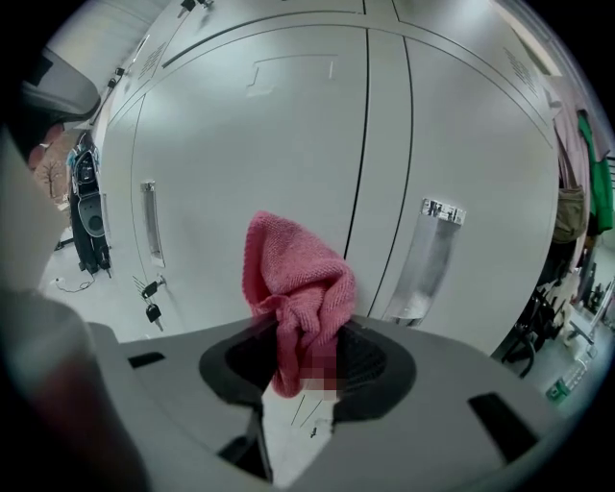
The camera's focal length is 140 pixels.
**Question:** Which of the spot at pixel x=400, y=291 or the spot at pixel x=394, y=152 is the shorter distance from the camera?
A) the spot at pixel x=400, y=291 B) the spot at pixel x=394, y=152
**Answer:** B) the spot at pixel x=394, y=152

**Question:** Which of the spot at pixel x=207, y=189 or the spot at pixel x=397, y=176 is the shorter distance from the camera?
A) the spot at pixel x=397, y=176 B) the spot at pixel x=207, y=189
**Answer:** A) the spot at pixel x=397, y=176

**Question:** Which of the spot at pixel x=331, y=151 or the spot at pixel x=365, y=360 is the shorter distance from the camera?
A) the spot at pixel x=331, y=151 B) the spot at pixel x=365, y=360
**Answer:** B) the spot at pixel x=365, y=360

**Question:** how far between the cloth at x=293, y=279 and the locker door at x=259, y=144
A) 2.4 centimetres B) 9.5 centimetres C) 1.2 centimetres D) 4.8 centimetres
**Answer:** B) 9.5 centimetres

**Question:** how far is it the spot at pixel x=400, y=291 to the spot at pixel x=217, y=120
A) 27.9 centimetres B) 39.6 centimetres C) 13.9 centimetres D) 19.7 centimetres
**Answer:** D) 19.7 centimetres

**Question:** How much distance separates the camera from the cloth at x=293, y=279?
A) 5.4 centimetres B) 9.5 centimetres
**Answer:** B) 9.5 centimetres

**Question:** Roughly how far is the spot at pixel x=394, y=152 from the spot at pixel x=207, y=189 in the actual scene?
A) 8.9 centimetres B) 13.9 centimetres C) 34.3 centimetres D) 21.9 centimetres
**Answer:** B) 13.9 centimetres

